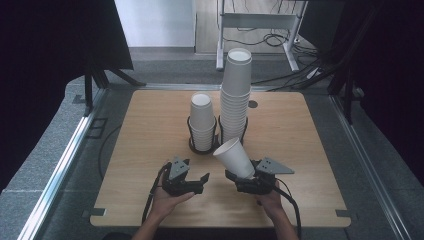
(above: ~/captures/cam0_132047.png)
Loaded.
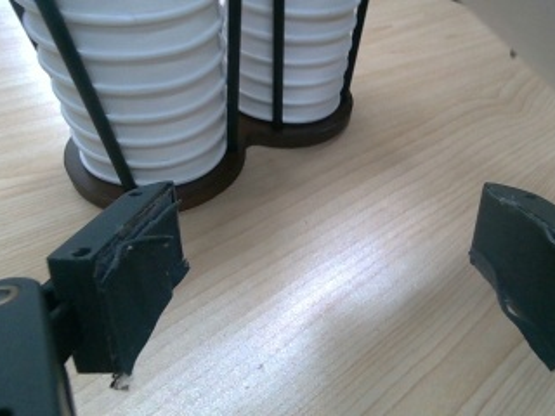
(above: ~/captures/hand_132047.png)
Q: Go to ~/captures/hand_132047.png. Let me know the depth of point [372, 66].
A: approx. 351 mm
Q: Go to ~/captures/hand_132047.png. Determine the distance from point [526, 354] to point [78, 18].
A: approx. 235 mm
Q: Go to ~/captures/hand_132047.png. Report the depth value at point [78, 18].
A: approx. 142 mm
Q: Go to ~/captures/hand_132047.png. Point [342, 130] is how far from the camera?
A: approx. 277 mm
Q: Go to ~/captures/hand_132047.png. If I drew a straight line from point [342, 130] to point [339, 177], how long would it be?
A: approx. 52 mm
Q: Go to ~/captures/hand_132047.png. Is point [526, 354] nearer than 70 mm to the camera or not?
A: no
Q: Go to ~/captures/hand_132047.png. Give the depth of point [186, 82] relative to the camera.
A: approx. 174 mm
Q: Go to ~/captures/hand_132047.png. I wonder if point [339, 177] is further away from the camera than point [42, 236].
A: yes
